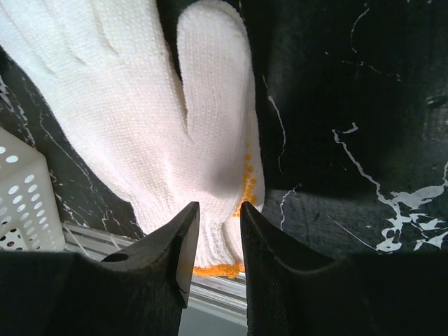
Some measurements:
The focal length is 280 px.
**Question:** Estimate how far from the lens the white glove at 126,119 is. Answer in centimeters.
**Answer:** About 15.2 cm.

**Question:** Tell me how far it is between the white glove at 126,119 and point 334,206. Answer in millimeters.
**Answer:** That's roughly 122 mm.

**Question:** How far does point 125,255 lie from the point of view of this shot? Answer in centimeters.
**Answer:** I'd say 7.4 cm.

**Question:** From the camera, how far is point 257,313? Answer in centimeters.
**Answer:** Close to 7.8 cm.

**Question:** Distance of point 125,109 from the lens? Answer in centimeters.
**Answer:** Estimated at 14.8 cm.

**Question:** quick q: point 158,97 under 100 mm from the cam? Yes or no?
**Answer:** No.

